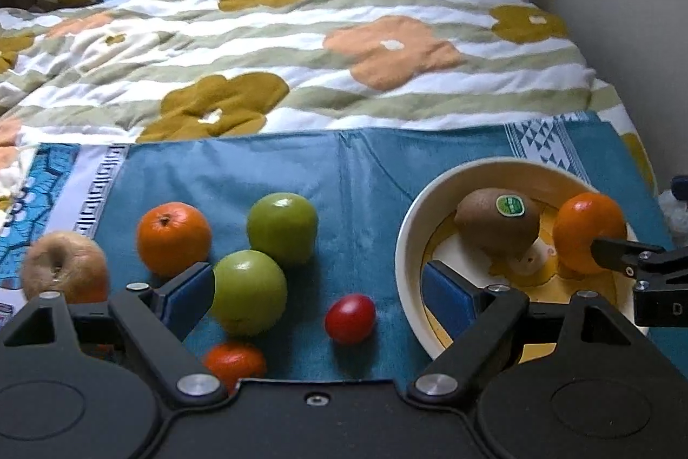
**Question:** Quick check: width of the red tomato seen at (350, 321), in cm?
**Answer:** 3.2 cm

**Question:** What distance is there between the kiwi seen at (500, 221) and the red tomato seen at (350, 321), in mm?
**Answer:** 123 mm

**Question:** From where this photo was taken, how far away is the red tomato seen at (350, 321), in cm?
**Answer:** 23.7 cm

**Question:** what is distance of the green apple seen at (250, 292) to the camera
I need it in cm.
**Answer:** 23.4 cm

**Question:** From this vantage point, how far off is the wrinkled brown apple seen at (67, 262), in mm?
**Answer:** 236 mm

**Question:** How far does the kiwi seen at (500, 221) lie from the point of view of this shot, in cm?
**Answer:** 25.7 cm

